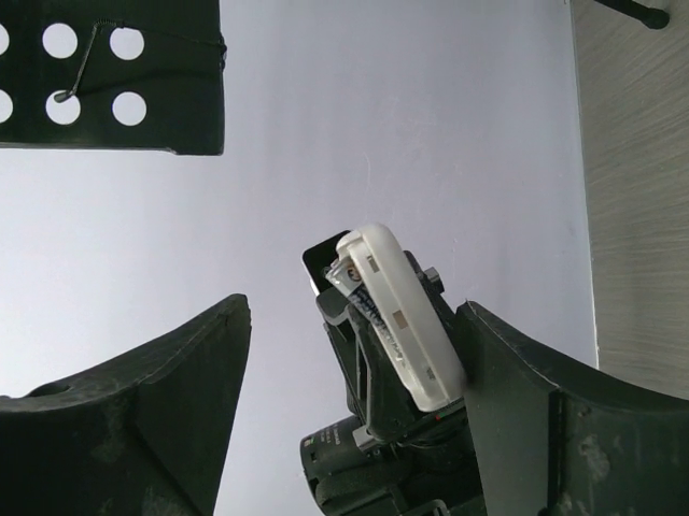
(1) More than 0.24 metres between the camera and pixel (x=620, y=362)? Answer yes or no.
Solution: yes
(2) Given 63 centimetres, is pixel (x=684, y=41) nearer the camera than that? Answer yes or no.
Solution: yes
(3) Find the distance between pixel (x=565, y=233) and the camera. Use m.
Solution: 0.712 metres
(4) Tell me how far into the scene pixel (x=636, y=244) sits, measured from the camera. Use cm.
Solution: 53.2 centimetres
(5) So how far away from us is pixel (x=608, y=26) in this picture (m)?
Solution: 0.573 metres
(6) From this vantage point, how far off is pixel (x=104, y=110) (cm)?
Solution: 31.0 centimetres
